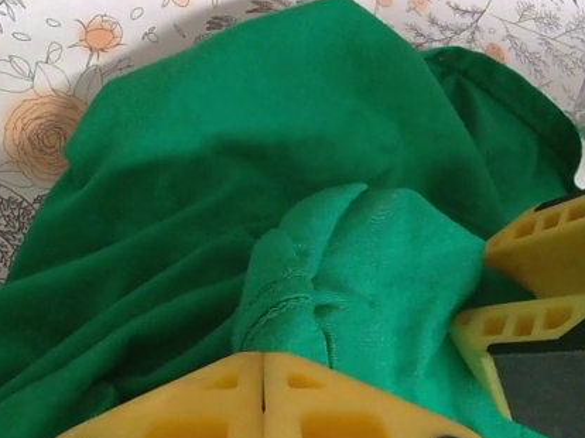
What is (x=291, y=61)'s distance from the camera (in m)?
0.242

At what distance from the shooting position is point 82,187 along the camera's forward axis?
197mm

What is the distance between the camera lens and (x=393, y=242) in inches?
7.33

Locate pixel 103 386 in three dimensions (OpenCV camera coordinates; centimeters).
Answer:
(-6.0, 5.3, 17.3)

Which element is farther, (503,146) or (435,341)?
(503,146)

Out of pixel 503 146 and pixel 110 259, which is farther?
pixel 503 146

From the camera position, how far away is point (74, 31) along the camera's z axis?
9.26 inches

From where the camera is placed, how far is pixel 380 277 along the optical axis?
0.595 ft

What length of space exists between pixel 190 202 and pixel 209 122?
0.113ft

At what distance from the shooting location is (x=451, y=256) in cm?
20.5

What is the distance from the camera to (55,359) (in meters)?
0.177

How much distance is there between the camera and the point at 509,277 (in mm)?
247

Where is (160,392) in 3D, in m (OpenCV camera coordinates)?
(-0.019, 0.024, 0.078)

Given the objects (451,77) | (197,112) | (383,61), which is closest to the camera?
(197,112)

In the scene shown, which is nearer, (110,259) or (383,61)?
(110,259)

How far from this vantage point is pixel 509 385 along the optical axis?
0.199 m

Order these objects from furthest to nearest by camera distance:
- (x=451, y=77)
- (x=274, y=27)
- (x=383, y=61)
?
1. (x=451, y=77)
2. (x=383, y=61)
3. (x=274, y=27)

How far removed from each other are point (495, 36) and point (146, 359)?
0.322m

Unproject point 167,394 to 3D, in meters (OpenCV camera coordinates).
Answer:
(-0.017, 0.024, 0.077)

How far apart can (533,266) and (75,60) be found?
216mm

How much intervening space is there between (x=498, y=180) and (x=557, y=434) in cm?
16.7

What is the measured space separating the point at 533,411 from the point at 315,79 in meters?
0.158
